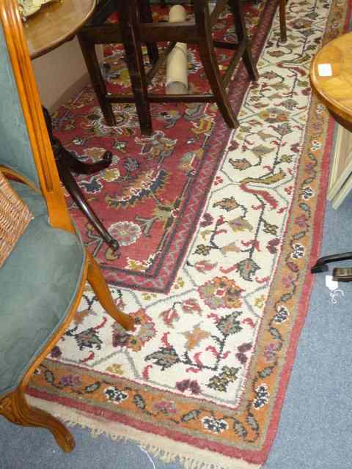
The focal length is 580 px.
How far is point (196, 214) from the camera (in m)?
1.936
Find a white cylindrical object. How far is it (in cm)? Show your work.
Pixel: (177, 58)
Edge pixels: (177, 5), (177, 94)
Size in pixels = 94 - 5 = 89 px
Physical size ~ 36.5 cm
Depth = focal length * physical size / size in pixels = 580 * 36.5 / 89 = 237.9 cm
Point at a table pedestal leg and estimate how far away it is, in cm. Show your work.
Pixel: (70, 182)
Edge pixels: (44, 108), (113, 249)
Size in pixels = sqrt((113 - 44)**2 + (249 - 108)**2) = 157 px
Physical size ~ 50.0 cm
Depth = focal length * physical size / size in pixels = 580 * 50.0 / 157 = 184.7 cm
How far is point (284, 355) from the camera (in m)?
1.593
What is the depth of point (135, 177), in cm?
209.0
